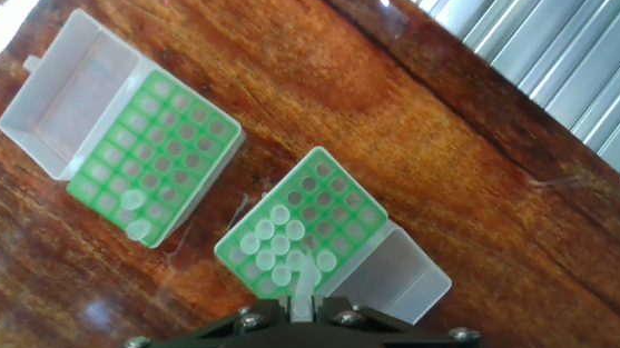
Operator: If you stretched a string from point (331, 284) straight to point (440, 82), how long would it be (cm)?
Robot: approximately 26.0 cm
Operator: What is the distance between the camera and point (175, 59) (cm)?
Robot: approximately 52.8 cm
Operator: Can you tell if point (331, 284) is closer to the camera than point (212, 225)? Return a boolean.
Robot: true
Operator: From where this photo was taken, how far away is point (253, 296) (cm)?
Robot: approximately 54.2 cm
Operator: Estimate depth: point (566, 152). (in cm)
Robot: approximately 55.4 cm
